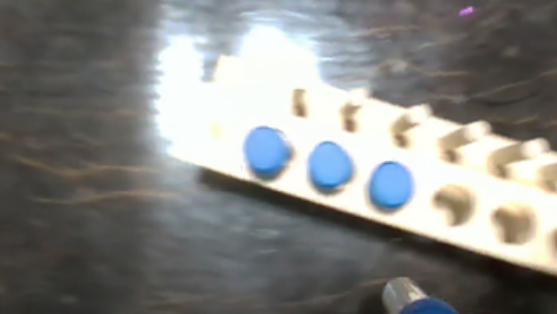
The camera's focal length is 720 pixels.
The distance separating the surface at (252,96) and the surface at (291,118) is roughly 9.0 cm.
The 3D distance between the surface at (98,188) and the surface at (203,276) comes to 7.7 cm.
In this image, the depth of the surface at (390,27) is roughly 41.1 cm.
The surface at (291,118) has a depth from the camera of 32.3 cm.
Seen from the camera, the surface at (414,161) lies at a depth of 31.8 cm.
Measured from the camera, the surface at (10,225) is 40.8 cm away.
